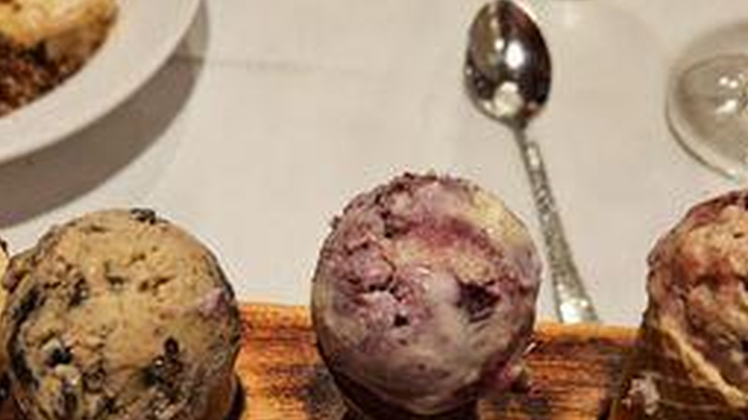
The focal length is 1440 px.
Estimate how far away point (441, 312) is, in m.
0.340
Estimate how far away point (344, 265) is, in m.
0.349
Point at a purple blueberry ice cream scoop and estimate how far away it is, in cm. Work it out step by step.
Pixel: (426, 295)
Edges: (400, 409), (450, 180)
Span in the image = sqrt((450 - 400)^2 + (409 - 180)^2) = 234 px
Physical span ≈ 5.6 cm
Depth = focal length * physical span / span in the image = 1440 * 5.6 / 234 = 34.5 cm
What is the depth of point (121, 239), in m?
0.355
